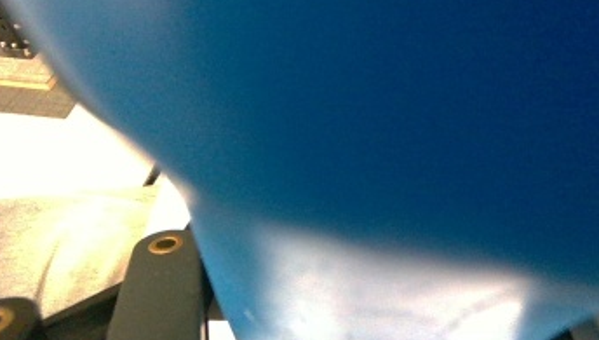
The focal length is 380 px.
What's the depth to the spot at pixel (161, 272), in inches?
3.1 inches from the camera.
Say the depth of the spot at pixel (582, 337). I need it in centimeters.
6.2 centimeters or so.
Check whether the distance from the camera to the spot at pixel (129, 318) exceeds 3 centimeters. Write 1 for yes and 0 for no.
1
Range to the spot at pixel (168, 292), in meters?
Roughly 0.074 meters.
